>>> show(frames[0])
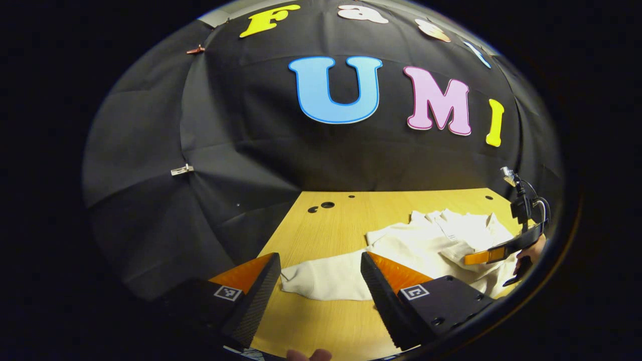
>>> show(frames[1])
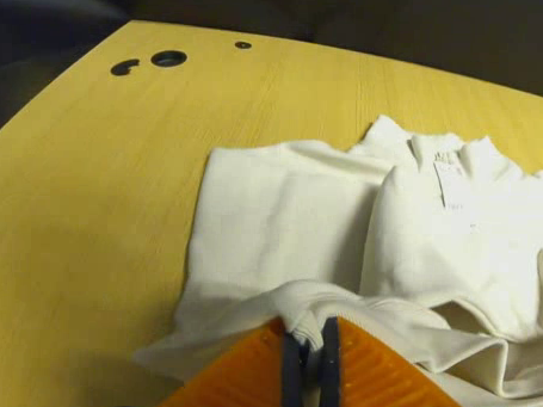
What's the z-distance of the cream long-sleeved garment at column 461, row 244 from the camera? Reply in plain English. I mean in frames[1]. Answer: Maybe 307 mm.
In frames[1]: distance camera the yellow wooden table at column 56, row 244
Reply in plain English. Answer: Estimated at 294 mm.
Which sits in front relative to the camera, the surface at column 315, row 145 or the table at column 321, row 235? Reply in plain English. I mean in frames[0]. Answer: Looks like the table at column 321, row 235.
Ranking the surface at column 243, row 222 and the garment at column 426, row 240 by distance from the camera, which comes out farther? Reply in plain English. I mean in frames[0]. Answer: Farther: the surface at column 243, row 222
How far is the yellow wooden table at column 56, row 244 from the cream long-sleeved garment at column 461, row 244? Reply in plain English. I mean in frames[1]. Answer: ~352 mm
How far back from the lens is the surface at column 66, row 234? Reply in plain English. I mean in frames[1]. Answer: It's about 302 mm away.
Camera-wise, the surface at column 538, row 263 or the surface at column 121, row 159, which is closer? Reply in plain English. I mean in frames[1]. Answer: Going with the surface at column 538, row 263.
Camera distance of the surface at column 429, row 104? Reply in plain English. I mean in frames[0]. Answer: Depth: 441 mm.
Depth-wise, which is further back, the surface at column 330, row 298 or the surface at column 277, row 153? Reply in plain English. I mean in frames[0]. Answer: The surface at column 277, row 153 is more distant.
